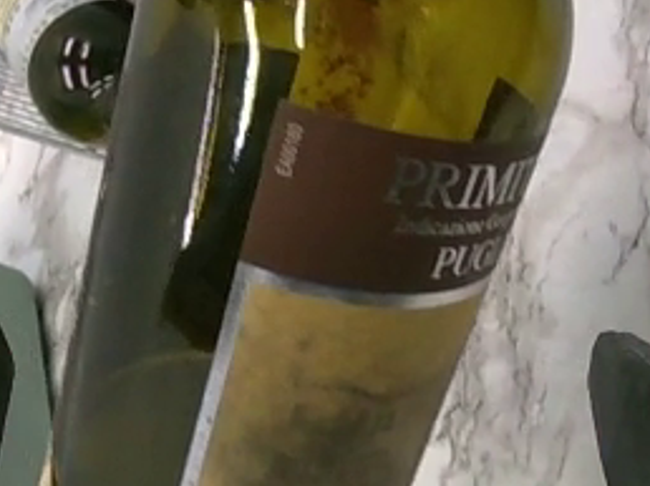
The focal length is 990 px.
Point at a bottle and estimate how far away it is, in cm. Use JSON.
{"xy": [348, 54], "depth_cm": 14.2}
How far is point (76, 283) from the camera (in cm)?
55.4
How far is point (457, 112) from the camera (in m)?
0.147
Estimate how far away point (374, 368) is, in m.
0.160
